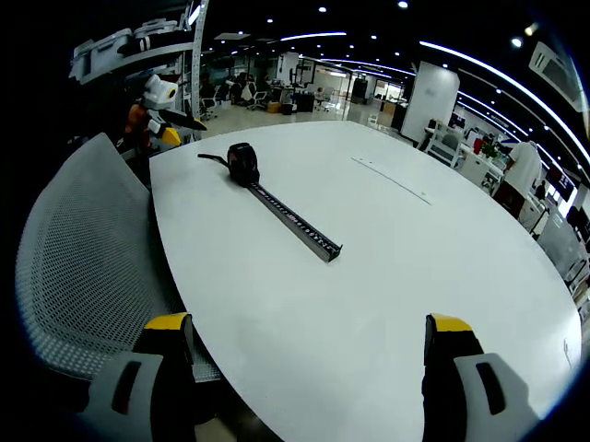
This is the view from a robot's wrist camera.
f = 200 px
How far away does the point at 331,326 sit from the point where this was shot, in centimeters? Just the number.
21.7
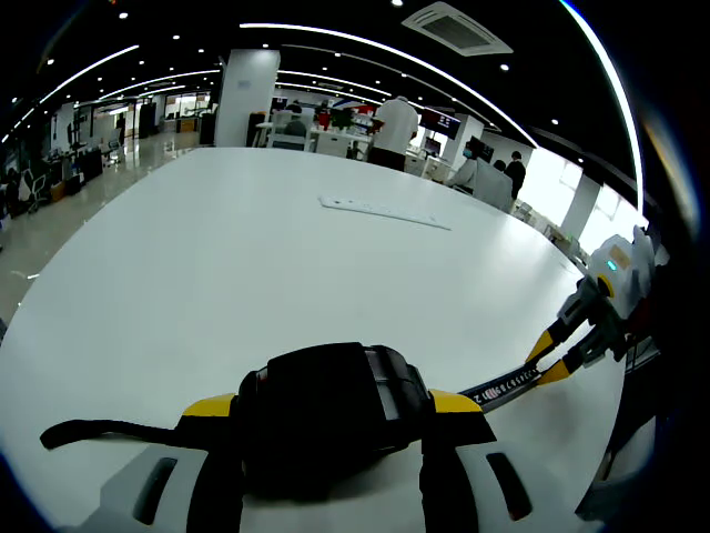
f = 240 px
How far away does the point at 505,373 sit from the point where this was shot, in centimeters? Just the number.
18.8
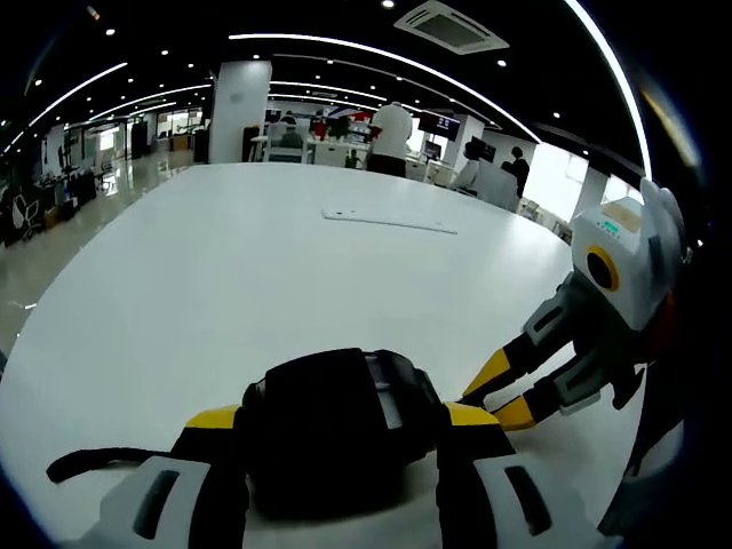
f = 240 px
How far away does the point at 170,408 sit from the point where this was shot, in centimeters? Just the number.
11.3
